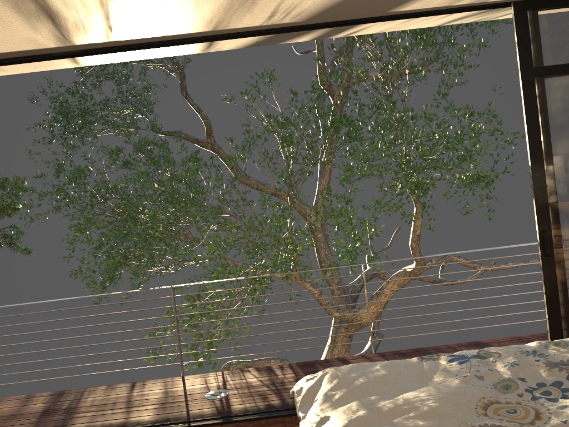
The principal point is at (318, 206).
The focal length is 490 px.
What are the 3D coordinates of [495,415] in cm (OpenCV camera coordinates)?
(59, 70, 165)

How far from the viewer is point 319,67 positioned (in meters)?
11.0

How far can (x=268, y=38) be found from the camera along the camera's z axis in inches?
139

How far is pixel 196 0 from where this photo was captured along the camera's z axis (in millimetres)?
2270

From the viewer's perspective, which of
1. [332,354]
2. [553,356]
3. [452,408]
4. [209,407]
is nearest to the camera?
[452,408]

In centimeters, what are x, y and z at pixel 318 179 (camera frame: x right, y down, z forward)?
(0, -67, 1246)

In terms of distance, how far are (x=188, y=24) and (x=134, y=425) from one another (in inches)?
102

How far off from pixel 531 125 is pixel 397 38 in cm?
430

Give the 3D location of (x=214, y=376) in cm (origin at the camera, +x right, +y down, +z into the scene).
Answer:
(-87, 141, 409)

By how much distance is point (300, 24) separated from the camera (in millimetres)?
3101

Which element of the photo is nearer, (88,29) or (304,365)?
(88,29)

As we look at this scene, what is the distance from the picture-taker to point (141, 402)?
12.1ft

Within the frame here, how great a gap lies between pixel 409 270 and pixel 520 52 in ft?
24.8

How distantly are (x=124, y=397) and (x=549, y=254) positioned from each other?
3.29 meters

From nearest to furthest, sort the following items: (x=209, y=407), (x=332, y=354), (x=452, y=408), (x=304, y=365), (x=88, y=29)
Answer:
(x=452, y=408), (x=88, y=29), (x=209, y=407), (x=304, y=365), (x=332, y=354)

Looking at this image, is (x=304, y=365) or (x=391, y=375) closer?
(x=391, y=375)

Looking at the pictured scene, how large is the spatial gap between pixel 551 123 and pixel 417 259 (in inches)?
266

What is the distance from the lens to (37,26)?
243 cm

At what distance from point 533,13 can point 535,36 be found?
0.48ft

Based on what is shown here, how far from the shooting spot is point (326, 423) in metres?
1.78

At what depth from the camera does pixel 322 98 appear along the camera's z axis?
1393 centimetres

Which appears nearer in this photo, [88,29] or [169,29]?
[88,29]

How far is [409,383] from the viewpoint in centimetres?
202
